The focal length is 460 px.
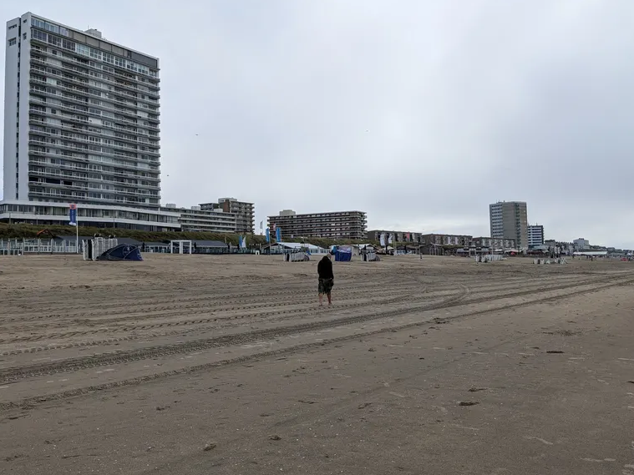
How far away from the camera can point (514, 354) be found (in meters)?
8.38

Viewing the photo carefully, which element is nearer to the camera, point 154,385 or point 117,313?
point 154,385

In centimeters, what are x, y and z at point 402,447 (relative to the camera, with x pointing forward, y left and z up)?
(417, -76, -189)

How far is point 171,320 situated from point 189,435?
814cm

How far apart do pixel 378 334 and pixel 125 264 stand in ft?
90.2

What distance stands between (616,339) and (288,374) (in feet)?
24.9

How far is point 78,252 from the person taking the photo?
57.9 metres

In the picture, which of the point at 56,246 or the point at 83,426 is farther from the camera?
the point at 56,246

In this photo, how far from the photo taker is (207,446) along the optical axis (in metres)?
4.15

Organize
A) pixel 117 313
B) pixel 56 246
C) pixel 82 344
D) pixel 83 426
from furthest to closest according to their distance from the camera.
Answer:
pixel 56 246 → pixel 117 313 → pixel 82 344 → pixel 83 426

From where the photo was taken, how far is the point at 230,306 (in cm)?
1516

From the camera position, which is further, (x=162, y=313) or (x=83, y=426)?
(x=162, y=313)

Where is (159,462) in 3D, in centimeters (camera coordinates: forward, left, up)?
(380, 129, -184)

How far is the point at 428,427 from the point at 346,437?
900 millimetres

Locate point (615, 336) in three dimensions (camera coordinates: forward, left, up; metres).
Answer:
(10.45, -6.67, -2.21)

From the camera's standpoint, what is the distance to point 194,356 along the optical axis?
8.03 m

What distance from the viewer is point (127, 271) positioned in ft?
90.5

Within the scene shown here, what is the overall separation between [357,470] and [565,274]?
146 ft

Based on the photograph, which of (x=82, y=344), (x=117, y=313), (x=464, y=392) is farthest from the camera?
(x=117, y=313)

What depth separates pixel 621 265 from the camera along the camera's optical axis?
249 feet

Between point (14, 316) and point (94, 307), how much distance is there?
234cm

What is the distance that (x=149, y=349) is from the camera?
8.51 meters

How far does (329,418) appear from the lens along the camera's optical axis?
492 cm
